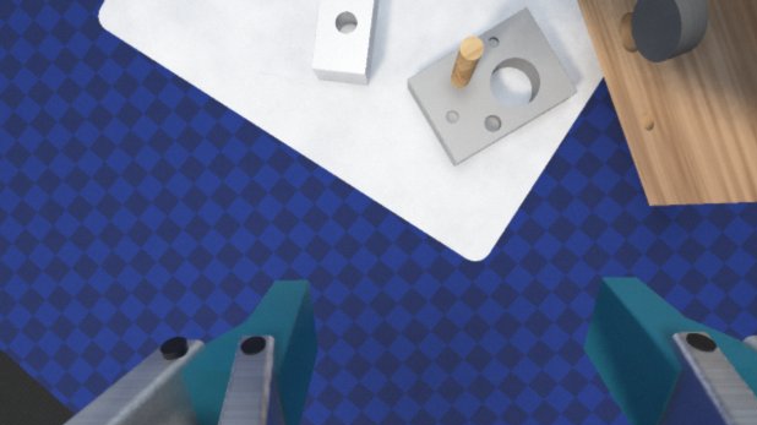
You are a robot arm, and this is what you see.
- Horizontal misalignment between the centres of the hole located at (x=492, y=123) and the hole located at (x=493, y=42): 5.4 centimeters
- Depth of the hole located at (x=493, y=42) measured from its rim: 0.4 centimeters
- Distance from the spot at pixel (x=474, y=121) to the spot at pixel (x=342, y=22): 11.5 centimeters
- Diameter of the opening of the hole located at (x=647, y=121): 1.2 centimeters
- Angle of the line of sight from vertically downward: 4°
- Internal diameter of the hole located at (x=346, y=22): 1.5 centimeters
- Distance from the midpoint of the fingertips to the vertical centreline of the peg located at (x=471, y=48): 12.1 centimeters
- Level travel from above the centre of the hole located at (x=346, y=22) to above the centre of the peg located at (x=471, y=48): 8.4 centimeters
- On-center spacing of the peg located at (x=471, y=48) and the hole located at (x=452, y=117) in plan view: 2.7 centimeters
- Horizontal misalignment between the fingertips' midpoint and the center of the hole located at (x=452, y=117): 9.4 centimeters
